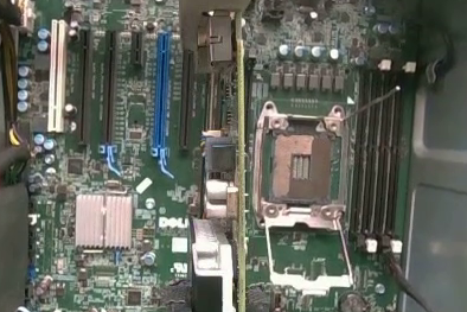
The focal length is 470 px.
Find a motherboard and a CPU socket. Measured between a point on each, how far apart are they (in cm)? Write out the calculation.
Motherboard: at (132, 131), depth ≈ 37.7 cm
CPU socket: at (300, 148), depth ≈ 38.0 cm
Offset in the image plane ≈ 13.7 cm
Depth offset = 38.0 - 37.7 = 0.3 cm
Total distance = sqrt(offset in the image plane^2 + depth offset^2) = sqrt(13.7^2 + 0.3^2) = 13.7 cm
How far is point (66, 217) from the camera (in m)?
0.379
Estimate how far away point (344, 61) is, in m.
0.379
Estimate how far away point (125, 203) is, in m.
0.376
